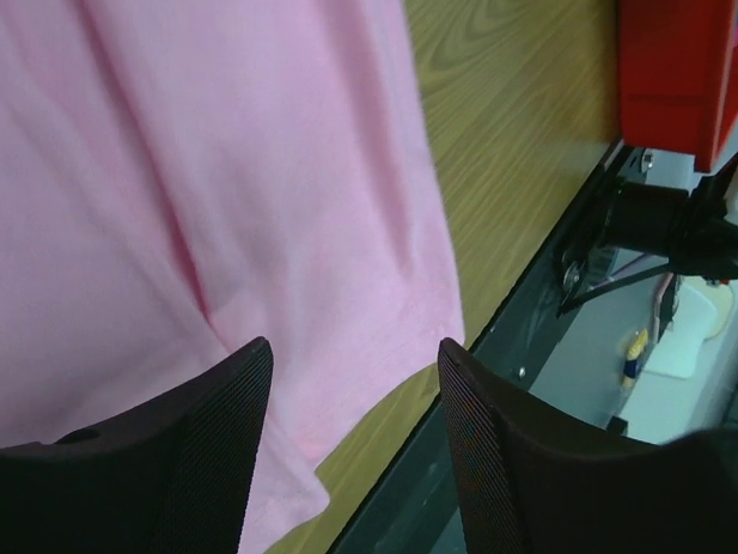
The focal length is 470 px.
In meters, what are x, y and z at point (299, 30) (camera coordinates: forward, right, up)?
(0.165, -0.024, 0.087)

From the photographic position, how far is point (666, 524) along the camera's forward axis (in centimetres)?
3.8

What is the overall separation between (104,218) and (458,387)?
0.107m

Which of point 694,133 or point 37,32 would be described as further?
point 694,133

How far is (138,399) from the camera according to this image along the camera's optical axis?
158mm

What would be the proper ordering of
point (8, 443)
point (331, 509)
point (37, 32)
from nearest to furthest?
point (37, 32) < point (8, 443) < point (331, 509)

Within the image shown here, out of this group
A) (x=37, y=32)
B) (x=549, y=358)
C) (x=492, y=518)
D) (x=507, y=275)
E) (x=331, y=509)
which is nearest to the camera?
(x=492, y=518)

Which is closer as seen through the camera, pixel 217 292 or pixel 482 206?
pixel 217 292

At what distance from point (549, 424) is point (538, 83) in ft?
0.912

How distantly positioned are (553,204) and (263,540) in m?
0.306

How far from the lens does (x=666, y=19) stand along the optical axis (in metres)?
0.329

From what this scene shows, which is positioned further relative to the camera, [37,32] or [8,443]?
[8,443]

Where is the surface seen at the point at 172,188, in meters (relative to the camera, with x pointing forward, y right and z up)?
(0.143, -0.060, 0.027)

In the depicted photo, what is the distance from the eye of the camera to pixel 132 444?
2.58 inches

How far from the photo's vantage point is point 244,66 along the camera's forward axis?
0.154m

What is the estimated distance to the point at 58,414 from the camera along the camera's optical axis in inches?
5.51

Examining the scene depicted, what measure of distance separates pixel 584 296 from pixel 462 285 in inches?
6.85

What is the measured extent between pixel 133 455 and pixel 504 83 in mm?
270

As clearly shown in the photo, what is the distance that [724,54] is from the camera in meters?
0.319

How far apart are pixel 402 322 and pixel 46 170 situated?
17.9 centimetres

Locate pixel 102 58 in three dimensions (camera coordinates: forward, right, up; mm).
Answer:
(123, -70, 57)

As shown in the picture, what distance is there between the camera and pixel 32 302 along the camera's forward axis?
0.127 metres

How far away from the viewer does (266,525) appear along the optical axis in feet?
0.696
